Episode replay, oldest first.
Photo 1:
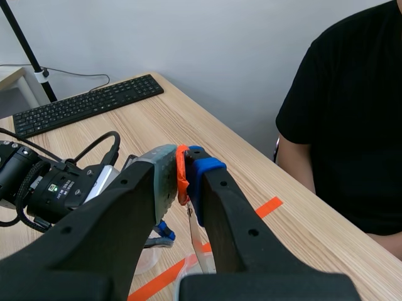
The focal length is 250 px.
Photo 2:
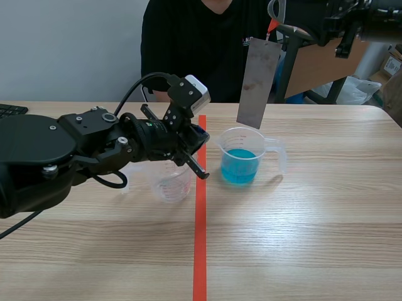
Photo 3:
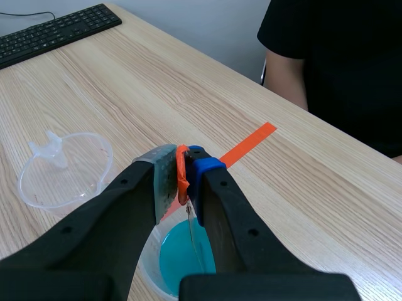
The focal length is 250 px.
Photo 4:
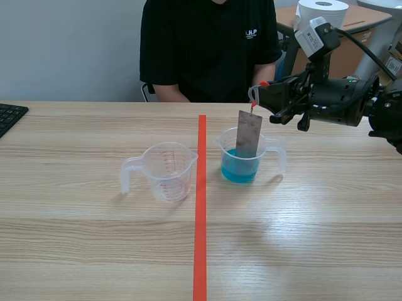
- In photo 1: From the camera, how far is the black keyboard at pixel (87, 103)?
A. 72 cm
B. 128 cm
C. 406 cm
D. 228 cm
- A.
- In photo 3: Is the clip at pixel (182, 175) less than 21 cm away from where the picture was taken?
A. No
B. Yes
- B.
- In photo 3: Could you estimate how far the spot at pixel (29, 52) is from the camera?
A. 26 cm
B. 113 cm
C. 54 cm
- C.
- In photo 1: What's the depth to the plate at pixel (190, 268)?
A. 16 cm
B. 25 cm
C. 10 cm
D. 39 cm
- D.
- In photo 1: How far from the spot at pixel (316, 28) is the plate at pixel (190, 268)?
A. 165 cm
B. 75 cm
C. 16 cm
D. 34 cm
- B.
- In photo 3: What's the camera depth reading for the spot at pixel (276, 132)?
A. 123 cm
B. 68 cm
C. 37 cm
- C.
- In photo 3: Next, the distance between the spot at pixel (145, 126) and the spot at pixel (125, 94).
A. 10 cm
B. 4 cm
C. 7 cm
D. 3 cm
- A.
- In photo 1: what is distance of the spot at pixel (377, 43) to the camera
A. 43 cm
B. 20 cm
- A.
